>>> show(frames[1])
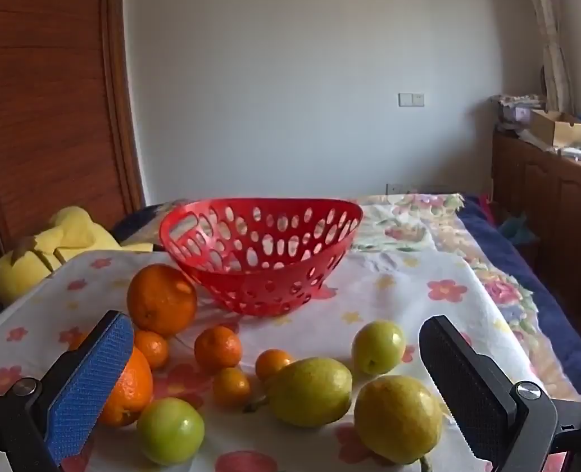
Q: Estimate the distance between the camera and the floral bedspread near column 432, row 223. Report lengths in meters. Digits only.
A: 1.3
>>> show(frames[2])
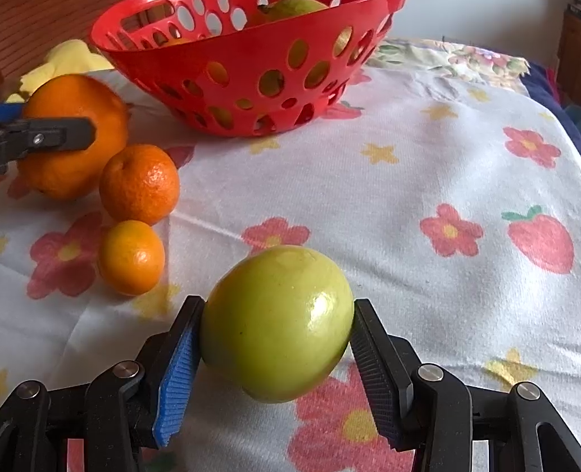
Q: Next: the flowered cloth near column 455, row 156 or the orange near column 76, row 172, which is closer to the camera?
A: orange
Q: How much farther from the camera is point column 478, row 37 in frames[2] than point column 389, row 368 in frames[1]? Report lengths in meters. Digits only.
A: 1.3
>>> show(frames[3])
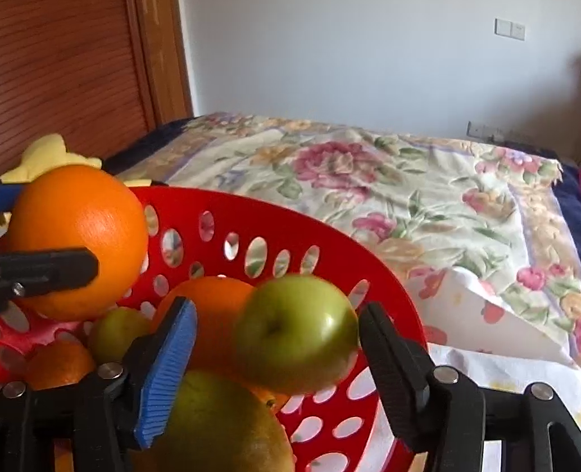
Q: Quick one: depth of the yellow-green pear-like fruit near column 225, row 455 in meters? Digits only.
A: 0.1
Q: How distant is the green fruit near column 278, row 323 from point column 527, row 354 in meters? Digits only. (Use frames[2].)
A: 0.1
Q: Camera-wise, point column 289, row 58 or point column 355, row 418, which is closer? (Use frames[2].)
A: point column 355, row 418
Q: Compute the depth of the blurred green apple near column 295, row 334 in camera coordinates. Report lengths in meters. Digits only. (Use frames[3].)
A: 0.1
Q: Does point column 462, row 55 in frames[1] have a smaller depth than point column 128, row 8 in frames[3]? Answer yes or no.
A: no
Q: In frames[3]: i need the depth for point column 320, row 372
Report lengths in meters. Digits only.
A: 0.1
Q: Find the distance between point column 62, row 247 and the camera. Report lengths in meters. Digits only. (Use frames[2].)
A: 0.2
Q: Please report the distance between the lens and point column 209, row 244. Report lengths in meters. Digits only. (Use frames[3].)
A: 0.2
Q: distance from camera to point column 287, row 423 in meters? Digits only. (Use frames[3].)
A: 0.2
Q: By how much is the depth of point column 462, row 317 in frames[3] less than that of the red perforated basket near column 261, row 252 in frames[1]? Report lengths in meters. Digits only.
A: 0.1
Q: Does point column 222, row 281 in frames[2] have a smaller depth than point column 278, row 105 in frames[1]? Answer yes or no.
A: yes
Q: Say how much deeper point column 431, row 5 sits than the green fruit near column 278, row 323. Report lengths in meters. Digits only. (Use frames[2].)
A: 1.4
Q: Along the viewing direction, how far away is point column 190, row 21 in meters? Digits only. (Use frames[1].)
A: 1.9
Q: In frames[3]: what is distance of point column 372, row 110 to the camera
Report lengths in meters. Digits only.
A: 1.8
